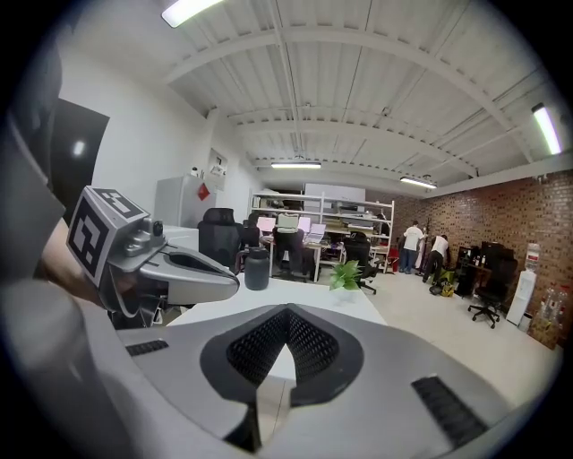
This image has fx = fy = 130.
the spot at (x=312, y=300) range from camera = 0.62 m
measured depth of the spot at (x=352, y=174) = 3.67 m
distance from camera to the spot at (x=263, y=295) = 0.64 m
excess range of the spot at (x=402, y=182) relative to the spot at (x=209, y=146) = 1.76 m
the spot at (x=408, y=249) depth = 3.05 m
range to the spot at (x=258, y=183) = 4.10 m
Distance (the spot at (x=352, y=174), the spot at (x=408, y=249)) = 2.74 m
